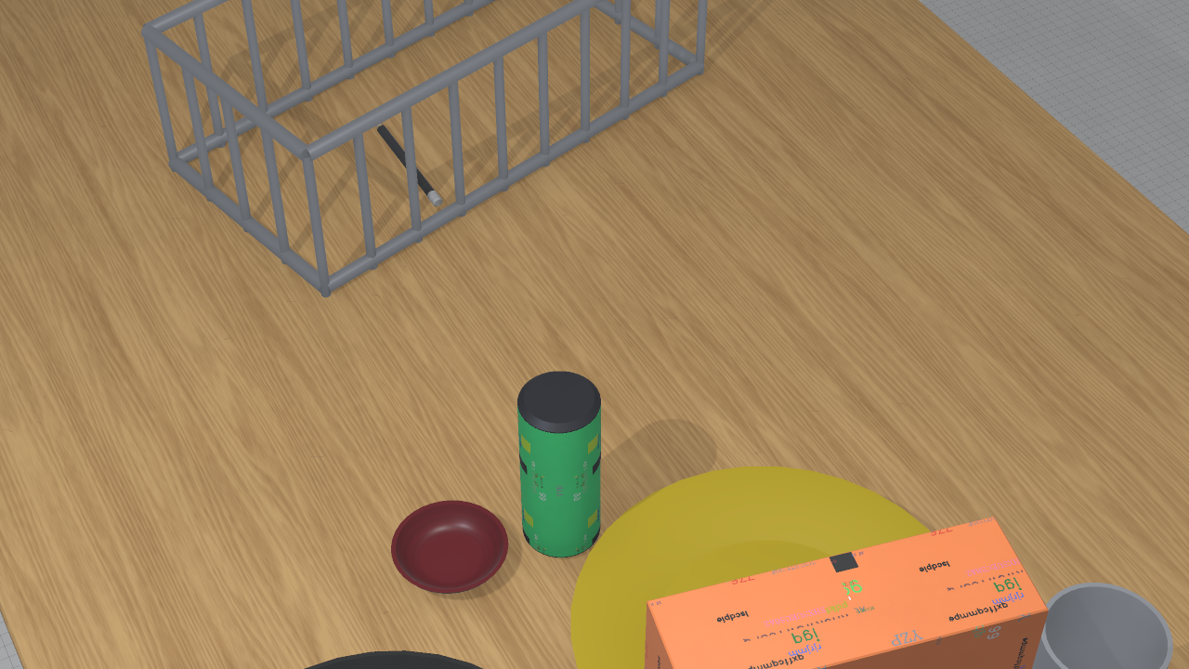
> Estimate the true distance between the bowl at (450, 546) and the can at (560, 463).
0.12 meters
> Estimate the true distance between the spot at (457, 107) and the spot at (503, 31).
0.27 meters
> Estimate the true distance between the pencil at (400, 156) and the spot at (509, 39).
0.17 meters
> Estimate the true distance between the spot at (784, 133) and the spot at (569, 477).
0.49 meters
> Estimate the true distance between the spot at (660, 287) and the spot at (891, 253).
0.19 meters
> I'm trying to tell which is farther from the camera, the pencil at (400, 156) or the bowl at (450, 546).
the pencil
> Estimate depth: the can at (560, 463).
1.19 meters
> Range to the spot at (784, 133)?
1.58 meters
